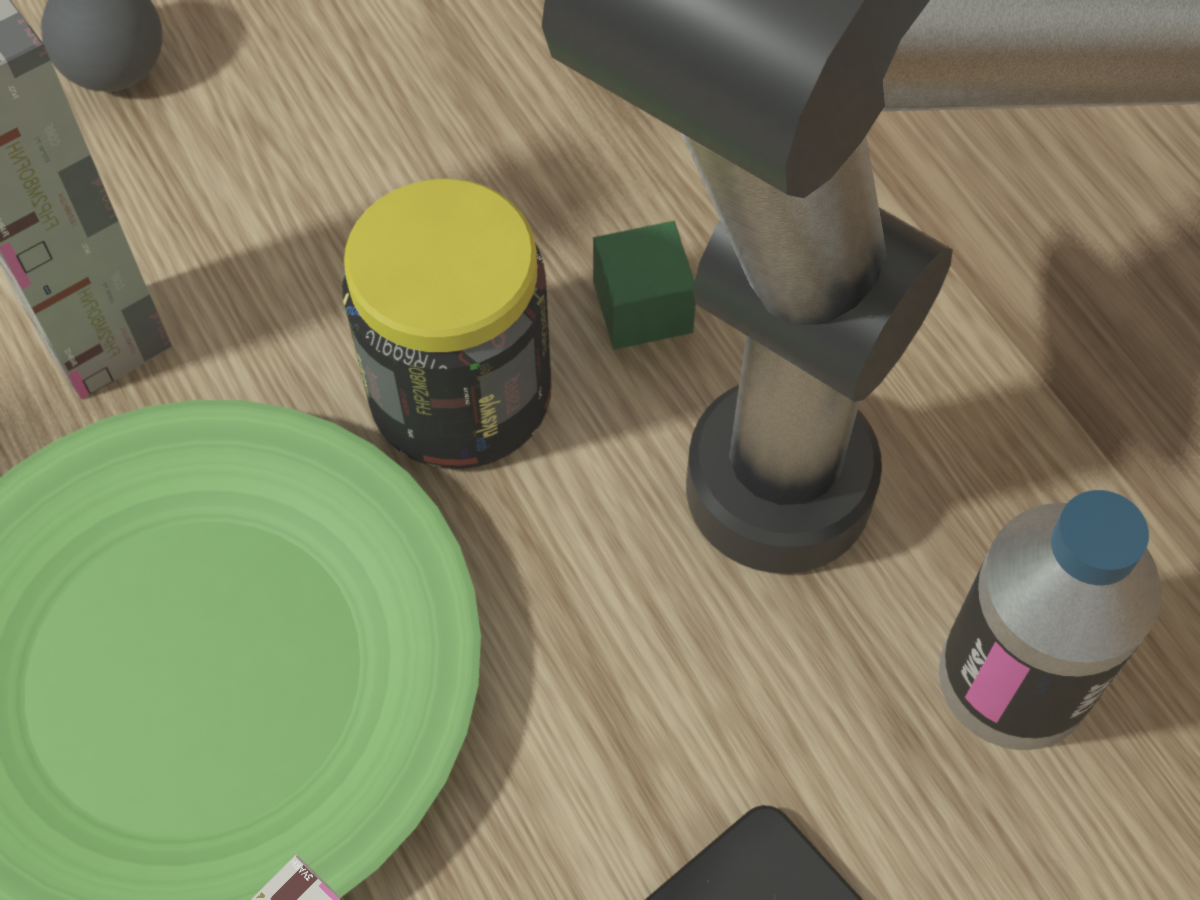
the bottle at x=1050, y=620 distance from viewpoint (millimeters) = 593
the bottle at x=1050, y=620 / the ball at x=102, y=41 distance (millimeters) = 509
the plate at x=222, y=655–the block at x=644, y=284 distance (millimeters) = 239
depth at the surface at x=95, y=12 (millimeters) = 797
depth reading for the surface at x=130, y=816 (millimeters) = 667
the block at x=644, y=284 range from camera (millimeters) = 744
